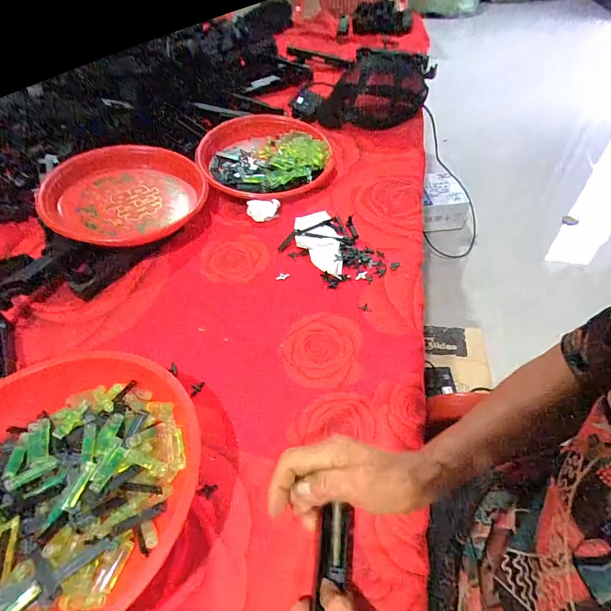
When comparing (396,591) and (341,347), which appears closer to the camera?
(396,591)

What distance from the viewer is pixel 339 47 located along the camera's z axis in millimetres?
1118

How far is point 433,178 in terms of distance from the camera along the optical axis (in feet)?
4.635

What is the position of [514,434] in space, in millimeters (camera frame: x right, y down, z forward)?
(170, 105, 310)

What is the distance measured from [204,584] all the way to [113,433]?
0.510ft

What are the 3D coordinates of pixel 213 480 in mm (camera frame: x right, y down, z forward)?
(-91, 174, 378)

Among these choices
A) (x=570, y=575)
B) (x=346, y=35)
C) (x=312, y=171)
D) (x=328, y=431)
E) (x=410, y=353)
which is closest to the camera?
(x=570, y=575)

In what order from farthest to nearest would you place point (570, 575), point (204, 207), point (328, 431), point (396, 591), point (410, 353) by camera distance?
point (204, 207) → point (410, 353) → point (328, 431) → point (396, 591) → point (570, 575)

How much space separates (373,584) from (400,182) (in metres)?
0.629

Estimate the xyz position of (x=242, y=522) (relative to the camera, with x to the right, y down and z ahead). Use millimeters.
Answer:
(-57, 197, 344)

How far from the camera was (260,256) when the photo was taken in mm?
585

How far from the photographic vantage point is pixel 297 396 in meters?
0.430

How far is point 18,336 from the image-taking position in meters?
0.515

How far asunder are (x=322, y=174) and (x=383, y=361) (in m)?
0.406

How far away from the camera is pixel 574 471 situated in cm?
21.9

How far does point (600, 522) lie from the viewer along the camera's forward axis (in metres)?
0.196

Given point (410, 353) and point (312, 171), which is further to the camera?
point (312, 171)

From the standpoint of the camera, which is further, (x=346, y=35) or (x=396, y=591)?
(x=346, y=35)

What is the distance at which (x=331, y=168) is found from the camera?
0.731m

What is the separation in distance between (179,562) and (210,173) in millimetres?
597

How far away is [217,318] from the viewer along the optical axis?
51.3 cm

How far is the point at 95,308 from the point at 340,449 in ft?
1.399

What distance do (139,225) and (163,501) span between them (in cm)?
43.4
